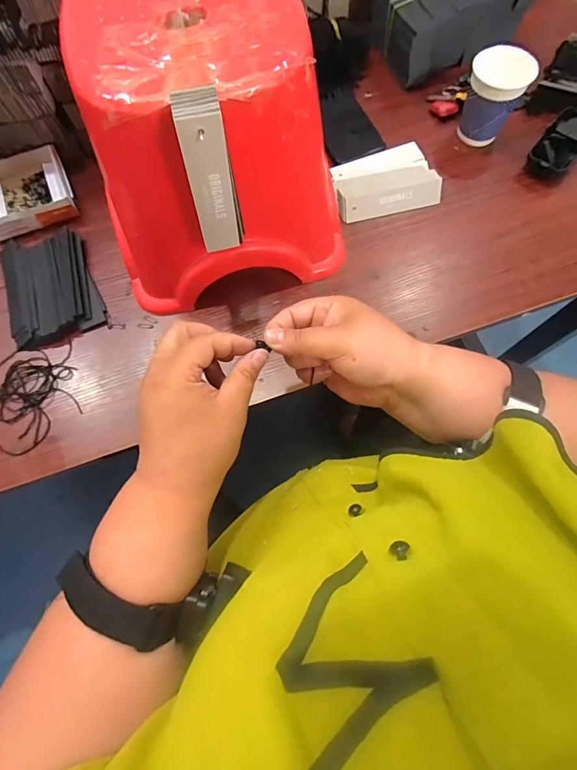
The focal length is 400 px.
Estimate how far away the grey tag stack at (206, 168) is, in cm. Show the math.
Opposite edges: (191, 88), (226, 250)
True size ≈ 13.4 cm
Size in the image = √((226 - 191)² + (250 - 88)²) = 166 px
Distance = focal length × true size / size in the image = 400 × 13.4 / 166 = 32.3 cm
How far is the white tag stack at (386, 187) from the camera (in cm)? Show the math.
Opposite edges: (337, 202), (442, 178)
True size ≈ 14.1 cm
Size in the image = √((442 - 337)² + (202 - 178)²) = 108 px
Distance = focal length × true size / size in the image = 400 × 14.1 / 108 = 52.2 cm
